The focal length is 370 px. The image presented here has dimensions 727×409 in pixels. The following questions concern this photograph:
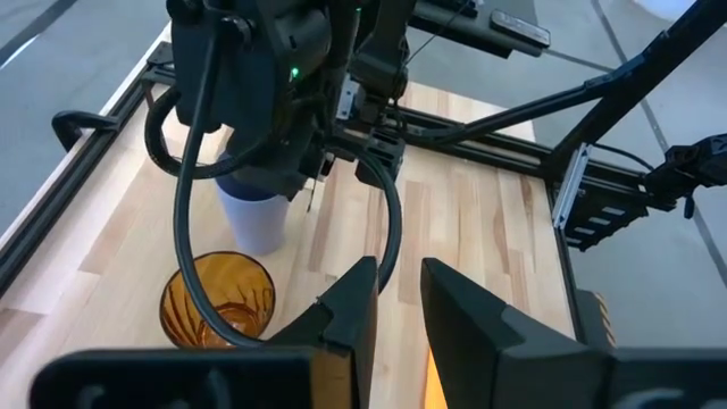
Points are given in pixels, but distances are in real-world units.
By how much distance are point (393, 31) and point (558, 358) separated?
528 millimetres

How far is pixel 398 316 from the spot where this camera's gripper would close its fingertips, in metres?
0.408

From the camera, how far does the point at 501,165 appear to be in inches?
27.40

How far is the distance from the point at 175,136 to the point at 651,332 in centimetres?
193.1

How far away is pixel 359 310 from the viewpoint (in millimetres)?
71

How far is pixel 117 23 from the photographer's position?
1.923 meters

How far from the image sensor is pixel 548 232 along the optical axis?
0.641 meters

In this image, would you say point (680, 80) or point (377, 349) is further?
point (680, 80)

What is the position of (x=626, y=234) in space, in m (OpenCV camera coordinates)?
(1.323, 0.134, 1.855)

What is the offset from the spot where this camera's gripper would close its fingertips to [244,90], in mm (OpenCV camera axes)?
(-71, -78, 74)

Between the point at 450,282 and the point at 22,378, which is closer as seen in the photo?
the point at 450,282

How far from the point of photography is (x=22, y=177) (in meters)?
1.360

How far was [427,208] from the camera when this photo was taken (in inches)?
23.90

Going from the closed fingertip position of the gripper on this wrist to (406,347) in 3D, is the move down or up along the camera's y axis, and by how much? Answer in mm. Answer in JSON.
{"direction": "down", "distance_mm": 161}

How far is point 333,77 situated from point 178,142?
40.9cm

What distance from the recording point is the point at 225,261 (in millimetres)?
330

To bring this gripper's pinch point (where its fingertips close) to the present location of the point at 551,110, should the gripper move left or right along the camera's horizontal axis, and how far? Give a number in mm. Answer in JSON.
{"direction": "right", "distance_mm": 281}

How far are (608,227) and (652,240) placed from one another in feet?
4.785

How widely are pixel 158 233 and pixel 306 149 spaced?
33.7 cm

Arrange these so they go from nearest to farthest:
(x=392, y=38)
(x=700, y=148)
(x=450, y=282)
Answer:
(x=450, y=282)
(x=392, y=38)
(x=700, y=148)

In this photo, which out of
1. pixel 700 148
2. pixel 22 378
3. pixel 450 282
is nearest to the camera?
pixel 450 282

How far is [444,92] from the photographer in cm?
78.7

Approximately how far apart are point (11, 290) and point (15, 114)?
5.205 feet

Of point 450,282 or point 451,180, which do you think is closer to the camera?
point 450,282

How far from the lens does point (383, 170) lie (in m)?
0.275

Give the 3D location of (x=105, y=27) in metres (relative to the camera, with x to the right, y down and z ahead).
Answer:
(-1.357, -0.936, 1.886)

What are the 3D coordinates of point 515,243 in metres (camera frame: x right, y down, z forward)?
(0.247, 0.059, 0.611)
